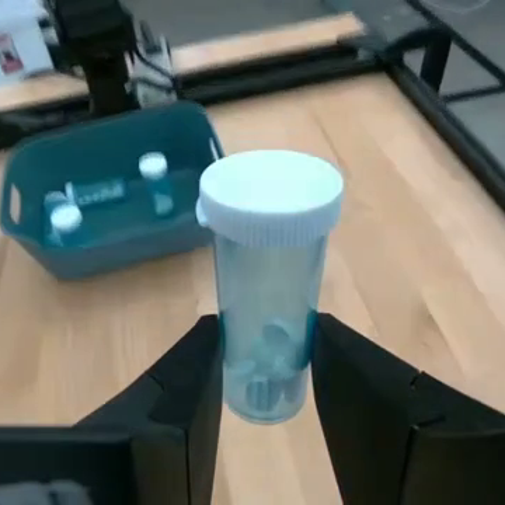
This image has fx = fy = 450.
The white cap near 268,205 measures 0.024 m across.
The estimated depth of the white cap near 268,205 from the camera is 0.074 m.
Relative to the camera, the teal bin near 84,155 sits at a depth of 0.477 m.
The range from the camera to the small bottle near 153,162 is 0.437 m.
